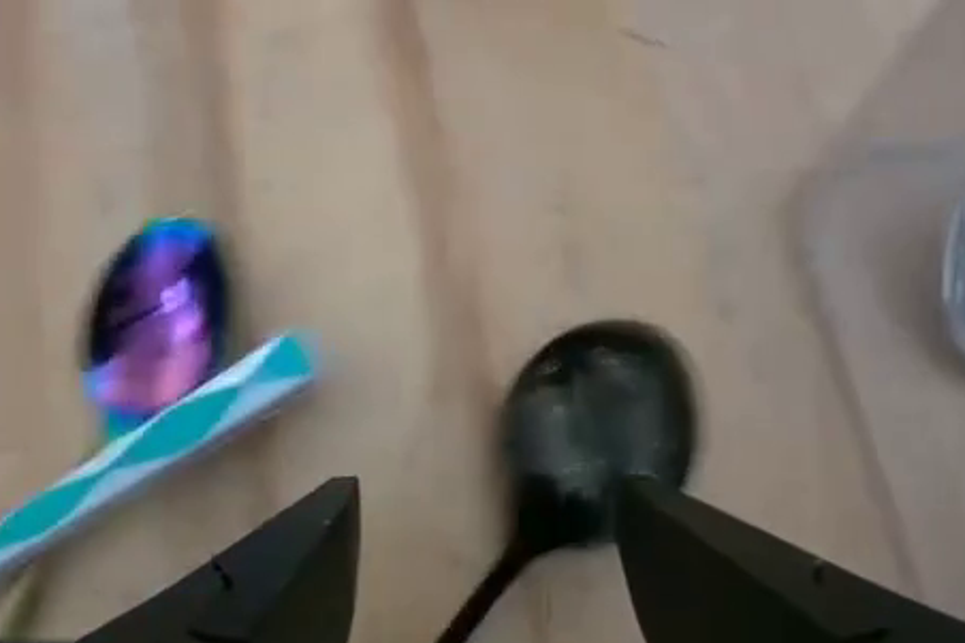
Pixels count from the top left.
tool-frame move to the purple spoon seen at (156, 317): Left: 6.2 cm, up: 2.1 cm, forward: 3.4 cm.
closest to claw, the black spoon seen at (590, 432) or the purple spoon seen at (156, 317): The black spoon.
